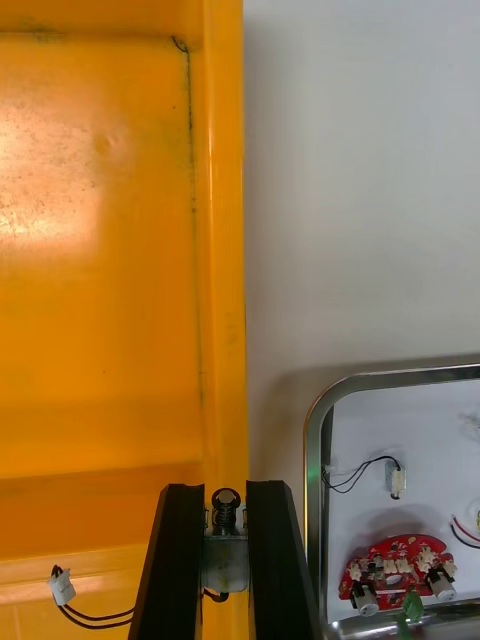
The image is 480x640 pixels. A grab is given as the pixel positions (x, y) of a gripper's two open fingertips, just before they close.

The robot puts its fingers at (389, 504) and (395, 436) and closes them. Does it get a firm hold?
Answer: No

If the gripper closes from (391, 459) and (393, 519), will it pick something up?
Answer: No

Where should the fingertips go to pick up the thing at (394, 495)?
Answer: [[373, 479], [412, 473]]

